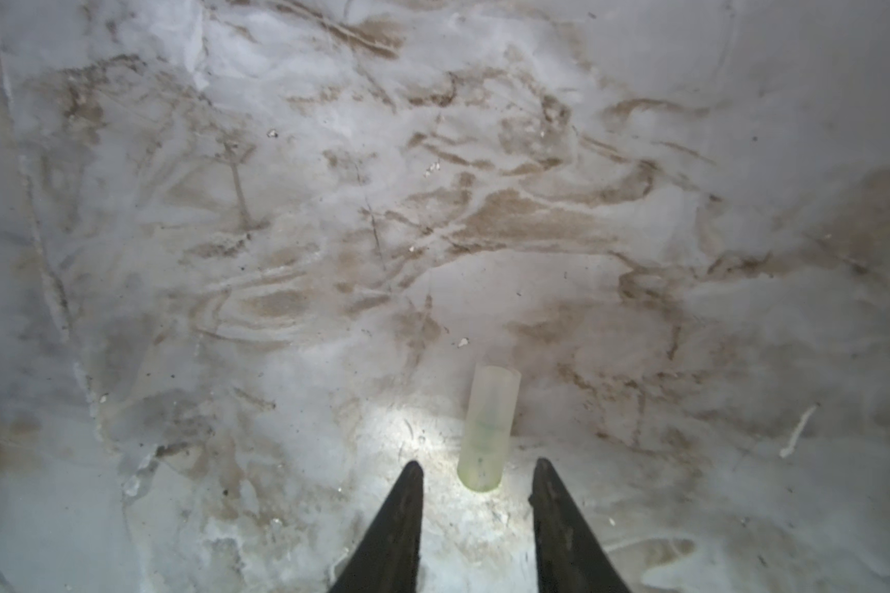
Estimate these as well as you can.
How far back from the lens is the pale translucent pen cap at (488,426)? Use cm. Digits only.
12.3
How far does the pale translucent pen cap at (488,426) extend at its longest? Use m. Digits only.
0.043
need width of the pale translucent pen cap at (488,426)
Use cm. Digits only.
1.6
